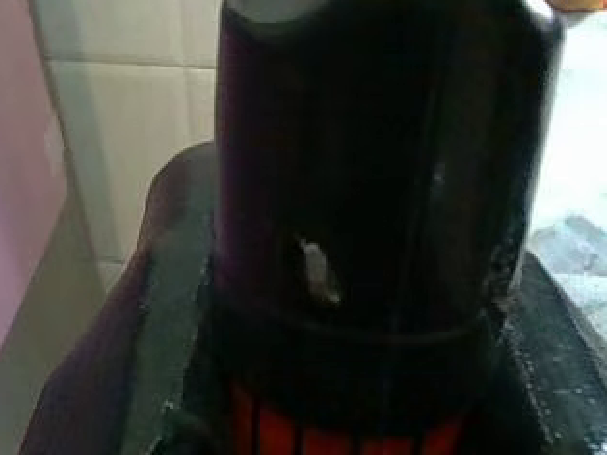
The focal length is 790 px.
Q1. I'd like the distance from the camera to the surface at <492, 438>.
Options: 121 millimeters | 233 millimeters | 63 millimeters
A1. 63 millimeters

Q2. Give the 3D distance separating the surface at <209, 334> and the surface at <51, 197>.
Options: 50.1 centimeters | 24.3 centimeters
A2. 50.1 centimeters

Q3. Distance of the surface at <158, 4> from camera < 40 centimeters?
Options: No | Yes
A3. No

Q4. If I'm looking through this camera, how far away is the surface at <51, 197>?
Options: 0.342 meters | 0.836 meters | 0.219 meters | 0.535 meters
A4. 0.535 meters

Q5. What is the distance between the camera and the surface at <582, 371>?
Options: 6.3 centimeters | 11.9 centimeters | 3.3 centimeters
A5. 6.3 centimeters

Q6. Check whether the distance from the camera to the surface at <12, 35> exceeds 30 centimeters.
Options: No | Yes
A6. Yes

